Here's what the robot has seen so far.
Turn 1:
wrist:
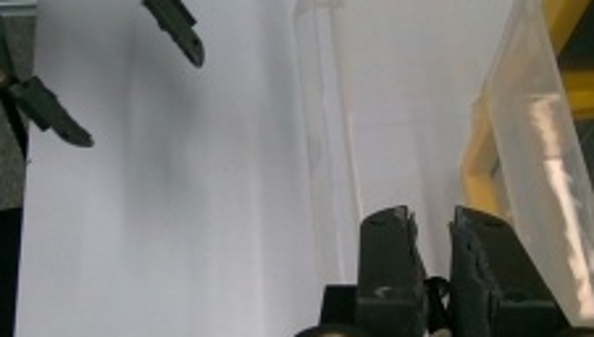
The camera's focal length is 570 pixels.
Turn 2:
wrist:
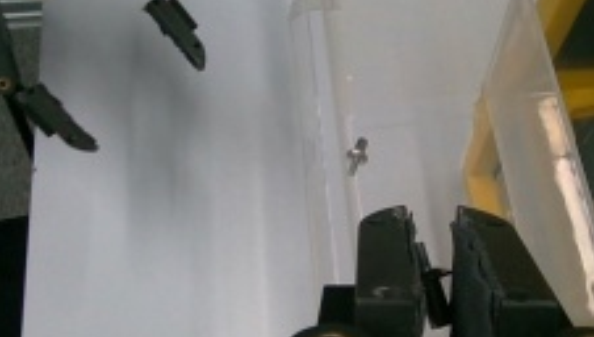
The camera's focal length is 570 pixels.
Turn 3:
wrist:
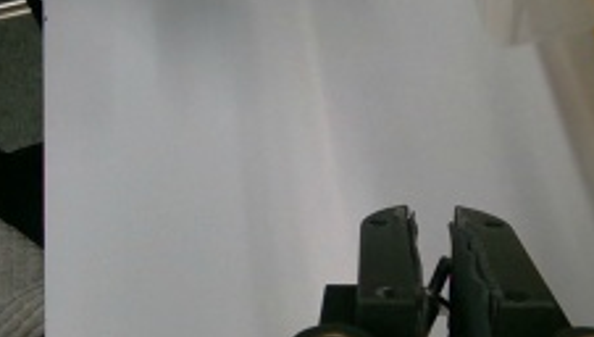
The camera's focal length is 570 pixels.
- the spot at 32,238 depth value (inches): 15.0
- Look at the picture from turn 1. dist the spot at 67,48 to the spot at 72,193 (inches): 4.5
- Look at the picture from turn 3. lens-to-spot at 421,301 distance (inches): 3.1
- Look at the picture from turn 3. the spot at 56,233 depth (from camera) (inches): 11.3
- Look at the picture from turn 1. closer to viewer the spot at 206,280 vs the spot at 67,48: spot at 206,280
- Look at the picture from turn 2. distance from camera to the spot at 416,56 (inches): 8.8
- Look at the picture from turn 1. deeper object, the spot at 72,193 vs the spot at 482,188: spot at 72,193
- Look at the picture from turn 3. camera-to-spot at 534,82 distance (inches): 10.3
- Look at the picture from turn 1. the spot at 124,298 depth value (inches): 13.9
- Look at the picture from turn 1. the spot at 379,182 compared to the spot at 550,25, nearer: spot at 550,25
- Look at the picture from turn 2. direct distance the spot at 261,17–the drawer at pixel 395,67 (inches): 9.3
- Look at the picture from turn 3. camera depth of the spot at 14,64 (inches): 46.3
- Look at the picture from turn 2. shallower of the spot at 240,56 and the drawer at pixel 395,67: drawer at pixel 395,67
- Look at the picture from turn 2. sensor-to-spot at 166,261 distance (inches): 14.4
